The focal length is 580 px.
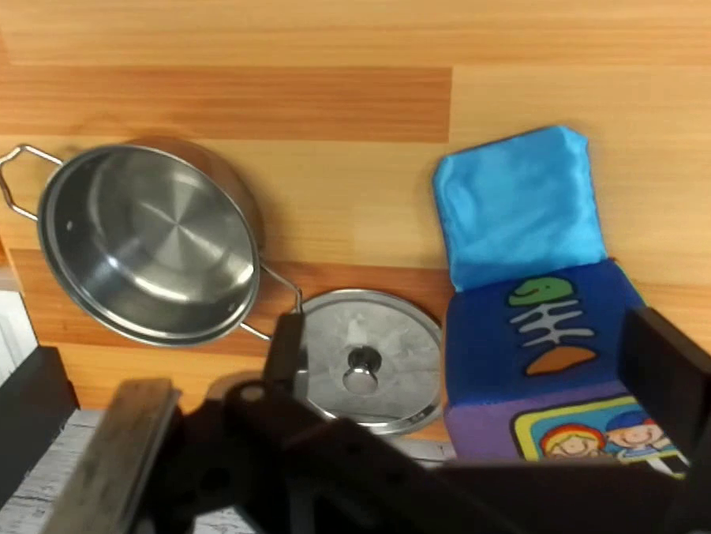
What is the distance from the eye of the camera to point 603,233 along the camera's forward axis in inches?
10.07

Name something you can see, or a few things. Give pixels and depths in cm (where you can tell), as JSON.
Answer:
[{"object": "box", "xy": [539, 334]}, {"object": "small metal bowl", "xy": [151, 241], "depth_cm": 29.5}]

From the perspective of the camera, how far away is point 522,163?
24.5 centimetres

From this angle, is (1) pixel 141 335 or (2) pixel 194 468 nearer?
(2) pixel 194 468

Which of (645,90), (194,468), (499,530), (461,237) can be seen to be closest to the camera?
(499,530)

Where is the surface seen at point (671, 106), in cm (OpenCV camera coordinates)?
(12.7, -6.4, 22.9)

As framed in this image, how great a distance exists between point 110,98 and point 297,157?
90mm

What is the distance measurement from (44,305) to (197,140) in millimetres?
145

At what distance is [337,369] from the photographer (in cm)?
31.4

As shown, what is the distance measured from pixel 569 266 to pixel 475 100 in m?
0.085

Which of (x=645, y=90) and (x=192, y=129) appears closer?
(x=645, y=90)

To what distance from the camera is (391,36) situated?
237 millimetres

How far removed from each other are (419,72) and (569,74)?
0.060 metres

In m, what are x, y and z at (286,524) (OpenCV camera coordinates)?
(-0.012, 0.045, 0.100)

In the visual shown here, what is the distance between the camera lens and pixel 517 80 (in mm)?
236

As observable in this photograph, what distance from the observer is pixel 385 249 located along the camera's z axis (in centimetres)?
27.9

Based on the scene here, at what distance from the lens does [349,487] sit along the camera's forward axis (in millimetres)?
81

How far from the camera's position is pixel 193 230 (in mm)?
289
